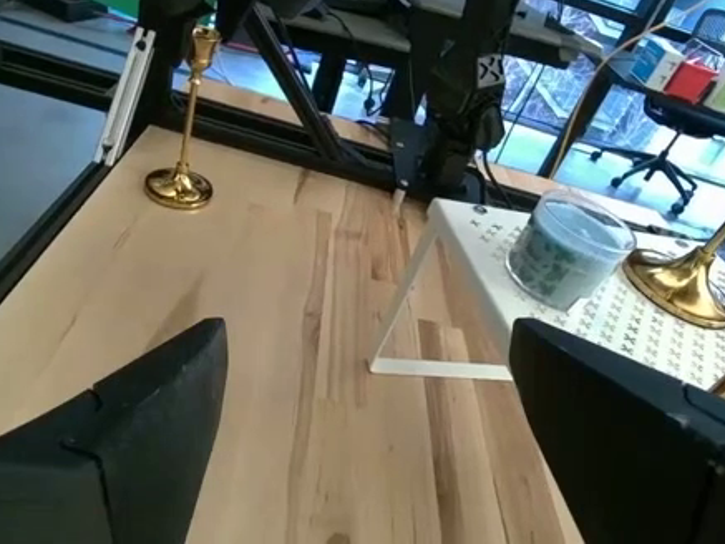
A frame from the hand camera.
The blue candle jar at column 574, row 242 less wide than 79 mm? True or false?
true
